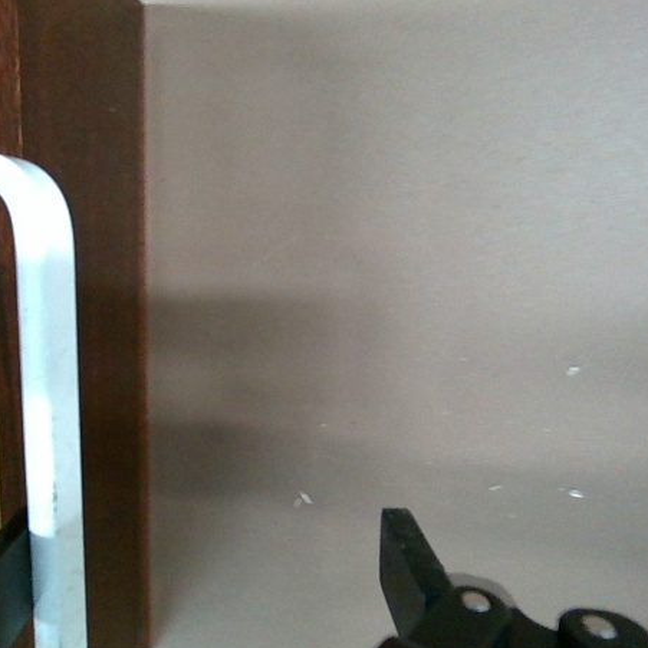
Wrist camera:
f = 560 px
fingertip line-up move for the white handle located at (43,242): 4 cm left, 8 cm up
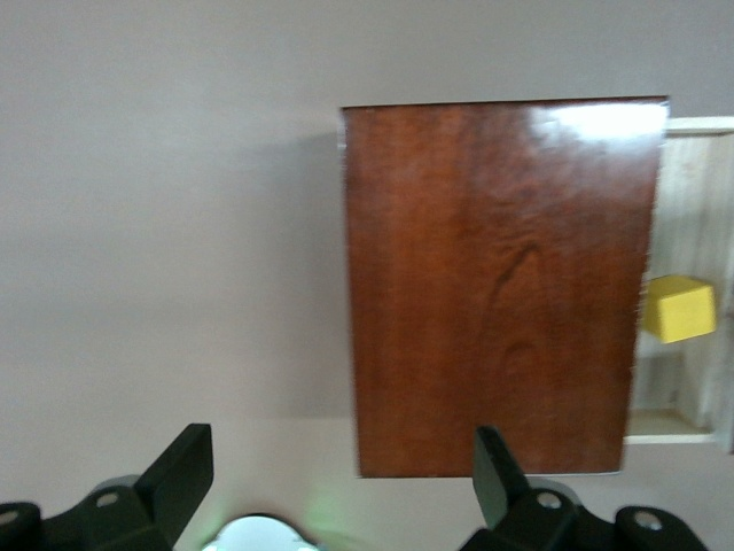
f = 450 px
fingertip line-up move for the yellow block located at (679,304): 30 cm right, 2 cm up
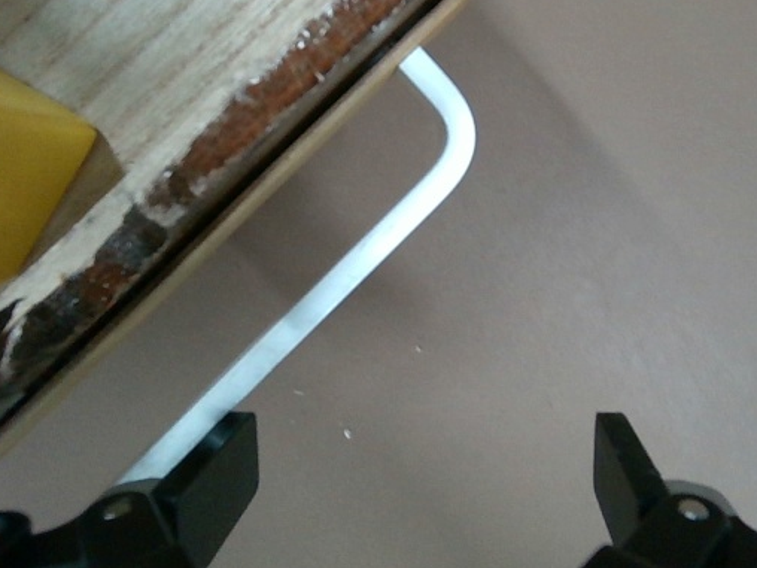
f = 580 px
fingertip line-up move for the yellow block located at (33,142): 10 cm left, 8 cm up
